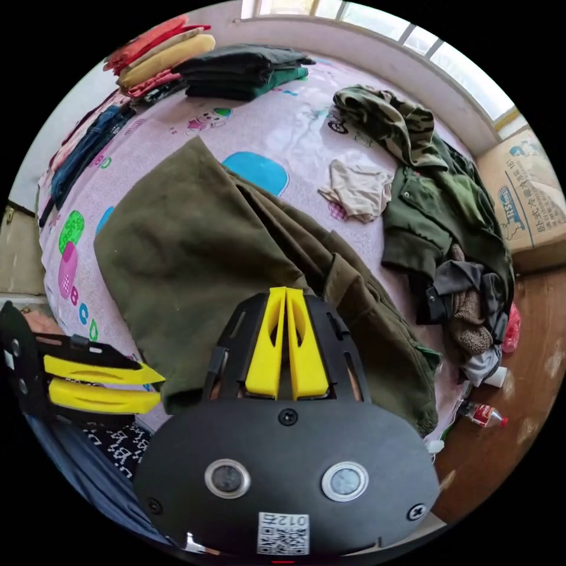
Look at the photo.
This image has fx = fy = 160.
(1) How far is pixel 339,283 located from pixel 413,353, in m? No need to be exact.
Solution: 0.19 m
(2) Estimate the extra distance from the camera to pixel 257,155 compared with pixel 358,314. [m] No need to be exact.
Solution: 0.08 m
(3) What's the distance from my viewpoint to pixel 413,353, in m? No need to be exact.
Solution: 0.22 m
